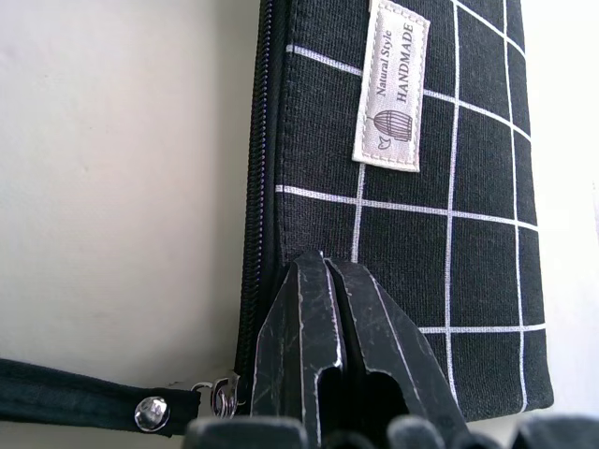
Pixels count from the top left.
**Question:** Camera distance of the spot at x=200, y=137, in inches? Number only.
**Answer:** 4.3

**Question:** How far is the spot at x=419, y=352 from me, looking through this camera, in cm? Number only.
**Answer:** 6.2

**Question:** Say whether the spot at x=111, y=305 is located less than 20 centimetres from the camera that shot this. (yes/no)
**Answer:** yes

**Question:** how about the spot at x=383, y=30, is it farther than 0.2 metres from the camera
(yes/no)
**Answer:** no

